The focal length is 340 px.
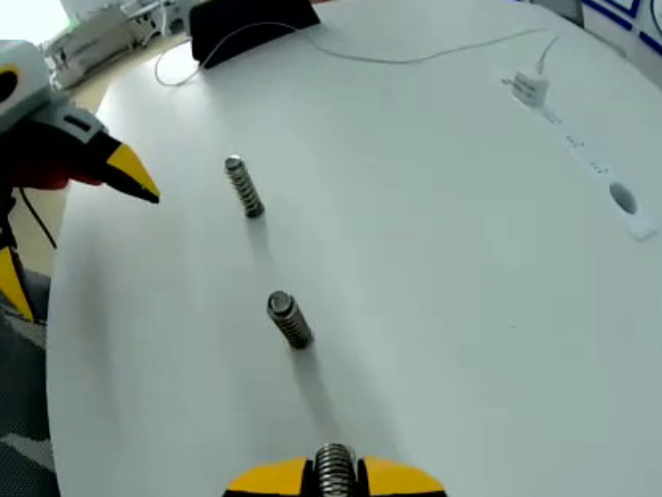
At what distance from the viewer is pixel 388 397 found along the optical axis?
0.587 feet

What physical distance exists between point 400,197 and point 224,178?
0.159 m

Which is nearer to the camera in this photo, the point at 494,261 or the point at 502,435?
the point at 502,435

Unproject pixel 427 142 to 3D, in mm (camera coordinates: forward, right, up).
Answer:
(295, 89, 102)

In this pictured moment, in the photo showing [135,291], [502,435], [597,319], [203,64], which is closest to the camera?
[502,435]

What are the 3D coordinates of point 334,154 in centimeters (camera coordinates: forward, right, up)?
(29.5, 0.3, 8.5)

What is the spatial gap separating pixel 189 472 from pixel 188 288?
0.134 m

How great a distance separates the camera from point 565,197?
24.9cm

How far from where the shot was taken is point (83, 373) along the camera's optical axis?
0.674 feet

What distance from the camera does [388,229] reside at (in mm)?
244

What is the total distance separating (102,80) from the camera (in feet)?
8.929

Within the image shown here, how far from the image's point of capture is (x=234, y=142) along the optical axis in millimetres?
327

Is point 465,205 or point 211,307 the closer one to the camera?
point 211,307

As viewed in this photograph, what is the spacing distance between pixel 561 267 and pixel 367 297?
0.504 ft

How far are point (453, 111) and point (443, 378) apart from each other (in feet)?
0.899

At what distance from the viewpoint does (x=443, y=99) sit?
13.22 inches

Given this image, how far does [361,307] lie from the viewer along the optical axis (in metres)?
0.213

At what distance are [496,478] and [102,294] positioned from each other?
0.333 meters

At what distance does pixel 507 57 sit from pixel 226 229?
0.477 m

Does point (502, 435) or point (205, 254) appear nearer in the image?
point (502, 435)

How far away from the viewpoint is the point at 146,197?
0.195m

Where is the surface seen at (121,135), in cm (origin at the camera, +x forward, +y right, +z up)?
(39.2, -29.5, 17.4)

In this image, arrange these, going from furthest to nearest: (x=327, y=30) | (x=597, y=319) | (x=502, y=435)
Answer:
(x=327, y=30), (x=597, y=319), (x=502, y=435)
